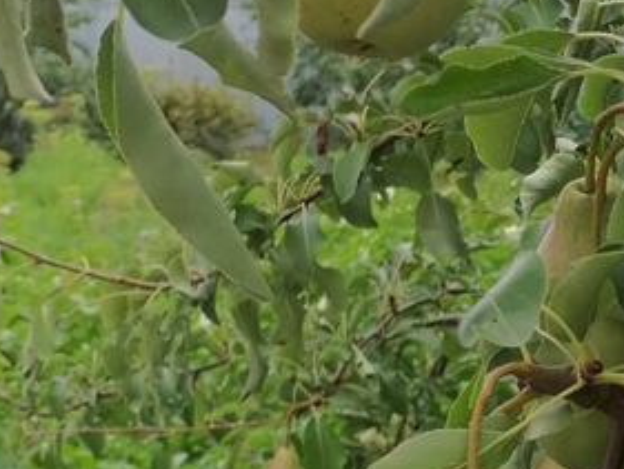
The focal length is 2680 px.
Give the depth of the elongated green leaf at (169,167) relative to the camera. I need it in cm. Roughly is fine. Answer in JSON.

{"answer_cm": 79}

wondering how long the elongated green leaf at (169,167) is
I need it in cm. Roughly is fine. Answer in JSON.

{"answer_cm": 9}

